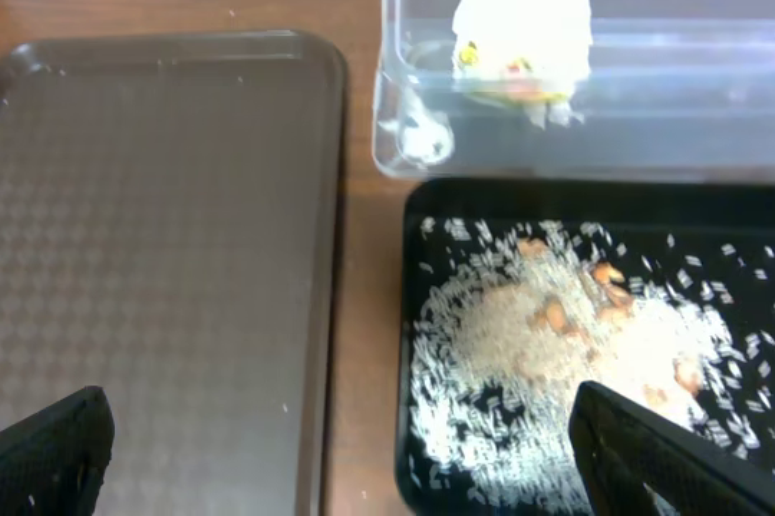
(1) Should the jaws be shifted right to match up with the black tray at x=714, y=214?
Solution: yep
(2) In a straight line, how far is the brown tray at x=121, y=267 from the fingertips? (in millimeters) Digits only.
Solution: 267
(3) How far forward, along the gripper's axis, is the black tray at x=714, y=214 from the tips of the jaws? (in millimeters) Digits only.
Solution: 198
